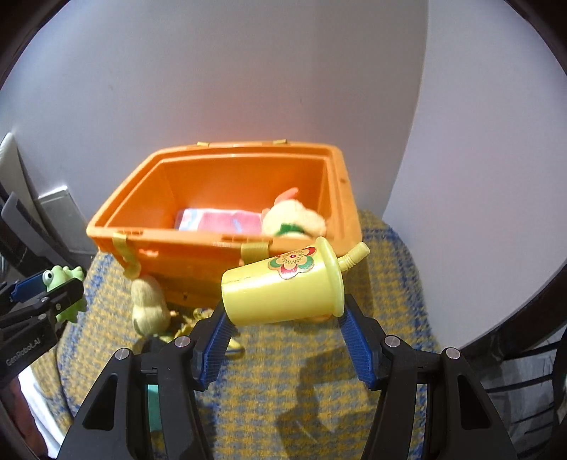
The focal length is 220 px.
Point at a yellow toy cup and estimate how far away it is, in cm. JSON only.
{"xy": [296, 285], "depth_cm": 9.5}
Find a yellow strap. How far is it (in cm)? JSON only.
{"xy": [133, 270], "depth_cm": 20.0}
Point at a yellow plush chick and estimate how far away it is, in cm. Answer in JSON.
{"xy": [150, 313], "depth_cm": 20.2}
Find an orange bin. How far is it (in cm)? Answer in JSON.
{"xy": [245, 176], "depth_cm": 30.7}
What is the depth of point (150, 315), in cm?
20.1
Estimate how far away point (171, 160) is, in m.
0.288
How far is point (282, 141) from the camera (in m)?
0.290
